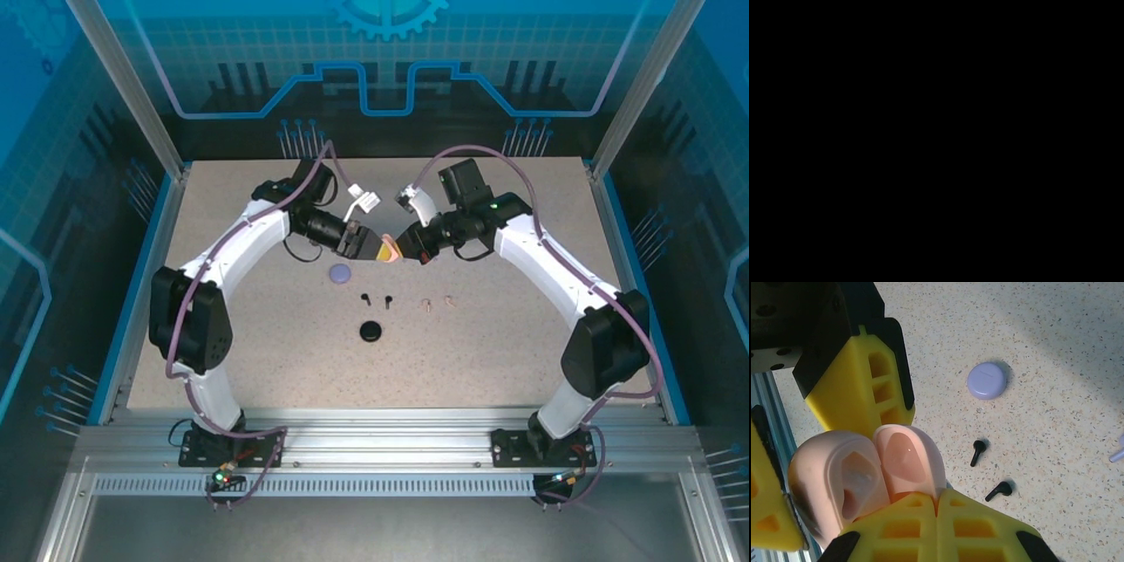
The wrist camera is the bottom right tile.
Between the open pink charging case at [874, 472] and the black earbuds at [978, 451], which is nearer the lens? open pink charging case
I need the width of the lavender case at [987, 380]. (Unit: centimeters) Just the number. 4.9
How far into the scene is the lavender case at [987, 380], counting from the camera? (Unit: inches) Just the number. 12.3
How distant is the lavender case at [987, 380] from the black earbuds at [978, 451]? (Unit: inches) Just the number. 3.5
